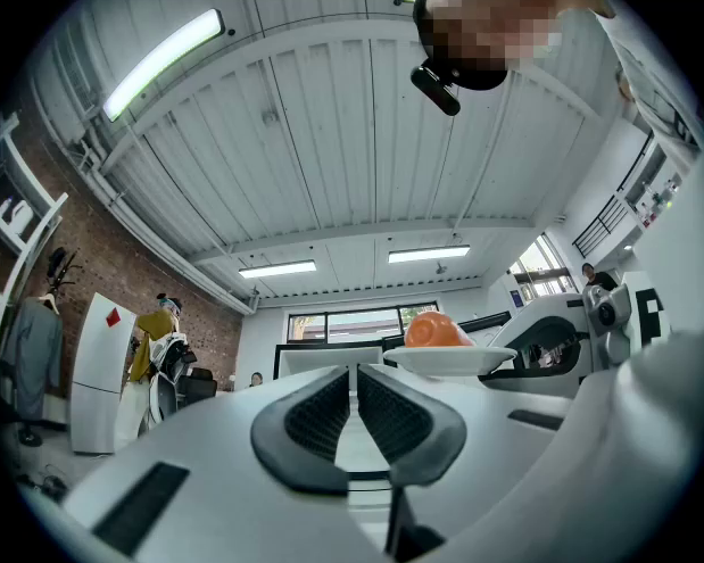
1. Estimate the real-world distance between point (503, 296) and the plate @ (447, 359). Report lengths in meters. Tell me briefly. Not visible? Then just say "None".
Roughly 5.12 meters.
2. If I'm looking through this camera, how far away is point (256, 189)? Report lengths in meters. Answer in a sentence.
It's 1.59 meters away.
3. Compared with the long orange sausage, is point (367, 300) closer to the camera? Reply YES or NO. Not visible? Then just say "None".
None
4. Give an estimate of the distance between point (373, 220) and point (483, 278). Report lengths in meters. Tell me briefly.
About 3.37 meters, straight-line.
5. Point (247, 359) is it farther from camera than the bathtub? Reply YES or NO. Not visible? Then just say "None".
None
